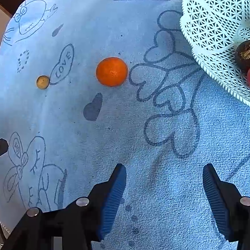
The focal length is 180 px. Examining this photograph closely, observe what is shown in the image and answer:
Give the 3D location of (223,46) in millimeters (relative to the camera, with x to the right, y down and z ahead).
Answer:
(105, -89, 160)

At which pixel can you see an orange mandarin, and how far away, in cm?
(111, 71), 20.1 cm

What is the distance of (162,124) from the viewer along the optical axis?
18.1 centimetres

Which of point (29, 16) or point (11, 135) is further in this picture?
point (29, 16)

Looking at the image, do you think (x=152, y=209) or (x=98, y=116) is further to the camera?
(x=98, y=116)

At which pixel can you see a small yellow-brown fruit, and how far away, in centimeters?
(43, 82), 29.0 centimeters

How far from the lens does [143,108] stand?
19.8cm

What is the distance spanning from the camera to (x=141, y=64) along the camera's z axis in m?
0.214

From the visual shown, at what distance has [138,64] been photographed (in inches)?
8.50

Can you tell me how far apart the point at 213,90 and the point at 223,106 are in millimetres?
20

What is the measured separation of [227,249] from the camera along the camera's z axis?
118 millimetres

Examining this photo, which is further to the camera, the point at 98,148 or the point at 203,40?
the point at 98,148

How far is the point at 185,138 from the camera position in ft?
0.544

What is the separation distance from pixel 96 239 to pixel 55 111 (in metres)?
0.238

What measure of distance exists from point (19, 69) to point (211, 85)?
1.427 feet

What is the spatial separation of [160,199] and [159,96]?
109 millimetres

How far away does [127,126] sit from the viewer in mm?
202

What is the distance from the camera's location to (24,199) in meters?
0.268

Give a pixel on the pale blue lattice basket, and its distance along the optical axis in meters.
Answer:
(210, 10), 0.158 meters

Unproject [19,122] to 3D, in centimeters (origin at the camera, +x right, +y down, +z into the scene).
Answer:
(-22.7, -0.5, 32.8)
